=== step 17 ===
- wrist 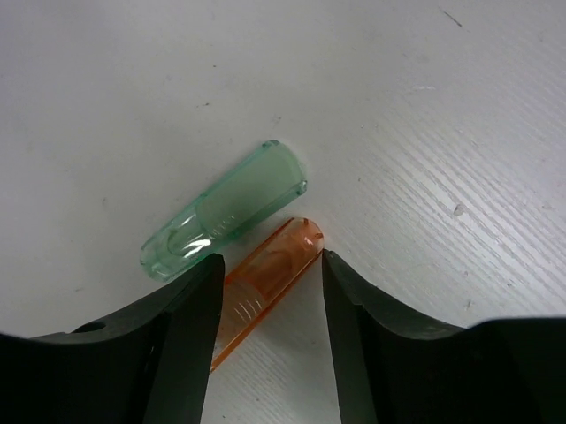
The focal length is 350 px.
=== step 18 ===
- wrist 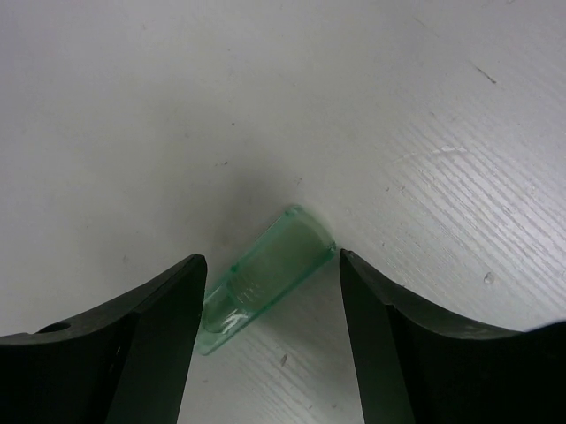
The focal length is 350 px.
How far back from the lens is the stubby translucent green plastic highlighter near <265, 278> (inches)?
6 inches
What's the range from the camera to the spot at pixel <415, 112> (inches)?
5 inches
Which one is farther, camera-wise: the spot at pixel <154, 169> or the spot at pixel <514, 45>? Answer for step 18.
The spot at pixel <154, 169>
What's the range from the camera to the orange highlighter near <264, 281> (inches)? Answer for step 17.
6 inches
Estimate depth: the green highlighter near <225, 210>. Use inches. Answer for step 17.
6 inches
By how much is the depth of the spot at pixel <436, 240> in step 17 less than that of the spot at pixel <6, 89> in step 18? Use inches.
1 inch
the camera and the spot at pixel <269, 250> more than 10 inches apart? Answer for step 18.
Nope
